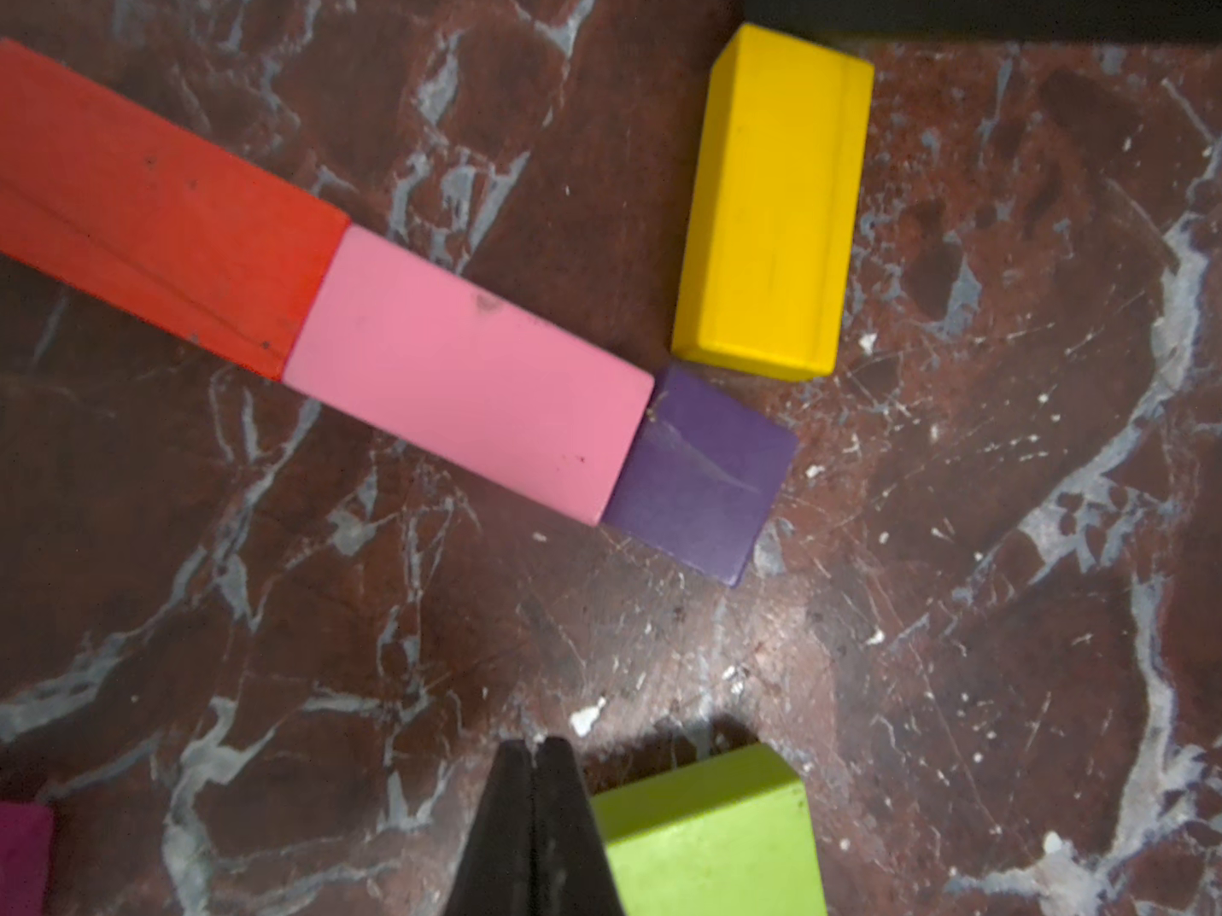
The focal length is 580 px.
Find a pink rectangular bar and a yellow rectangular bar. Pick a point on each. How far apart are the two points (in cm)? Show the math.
Pink rectangular bar: at (417, 351), depth ~ 10.0 cm
Yellow rectangular bar: at (787, 106), depth ~ 11.1 cm
Difference across the image ~ 8.3 cm
Depth difference = 11.1 - 10.0 = 1.1 cm
Total distance = sqrt(difference across the image**2 + depth difference**2) = sqrt(8.3**2 + 1.1**2) = 8.4 cm
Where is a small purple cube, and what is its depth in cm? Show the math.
Position in the image: (707, 464)
Edges: (665, 552), (734, 400)
Size in the image = sqrt((734 - 665)**2 + (552 - 400)**2) = 167 px
Real size ~ 3.0 cm
Distance from the camera = focal length * real size / size in the image = 580 * 3.0 / 167 = 10.4 cm
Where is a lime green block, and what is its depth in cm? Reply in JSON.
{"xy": [707, 831], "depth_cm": 10.7}
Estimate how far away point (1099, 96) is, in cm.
13.8
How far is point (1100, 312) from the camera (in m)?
0.138
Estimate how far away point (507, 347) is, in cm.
10.2
